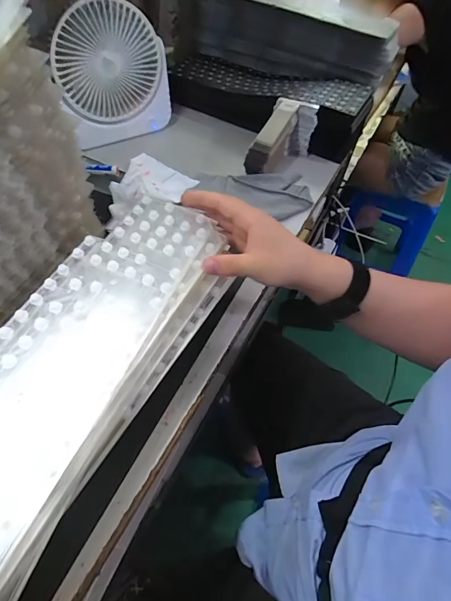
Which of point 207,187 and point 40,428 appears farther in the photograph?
point 207,187

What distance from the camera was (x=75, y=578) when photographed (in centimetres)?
28.6

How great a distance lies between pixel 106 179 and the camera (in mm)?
575

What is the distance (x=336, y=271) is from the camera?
38.5 cm

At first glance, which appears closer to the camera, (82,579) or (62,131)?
(82,579)

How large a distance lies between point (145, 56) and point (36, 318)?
0.485m

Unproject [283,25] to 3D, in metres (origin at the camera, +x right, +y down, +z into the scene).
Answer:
(0.111, -0.530, 0.698)

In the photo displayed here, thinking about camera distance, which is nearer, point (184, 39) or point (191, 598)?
point (191, 598)

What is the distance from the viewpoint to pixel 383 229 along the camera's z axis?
6.068 feet

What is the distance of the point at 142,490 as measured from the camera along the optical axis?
331 mm

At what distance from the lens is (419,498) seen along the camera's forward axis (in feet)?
0.842

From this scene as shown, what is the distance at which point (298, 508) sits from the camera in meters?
0.434

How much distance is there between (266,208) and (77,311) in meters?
0.341

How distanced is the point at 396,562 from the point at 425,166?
4.039 feet

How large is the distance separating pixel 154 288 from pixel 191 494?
1016 mm

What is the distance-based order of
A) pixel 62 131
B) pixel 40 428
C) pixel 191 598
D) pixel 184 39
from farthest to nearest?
pixel 184 39, pixel 191 598, pixel 62 131, pixel 40 428

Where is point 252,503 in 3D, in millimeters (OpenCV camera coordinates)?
(75, 578, 1086)

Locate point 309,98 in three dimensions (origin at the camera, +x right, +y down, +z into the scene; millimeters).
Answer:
(143, -344, 623)

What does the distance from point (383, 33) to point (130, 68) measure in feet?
1.510

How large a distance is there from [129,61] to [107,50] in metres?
0.042

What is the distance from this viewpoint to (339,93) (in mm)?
637

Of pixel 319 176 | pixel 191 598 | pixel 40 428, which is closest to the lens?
pixel 40 428

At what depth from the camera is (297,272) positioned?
374 millimetres
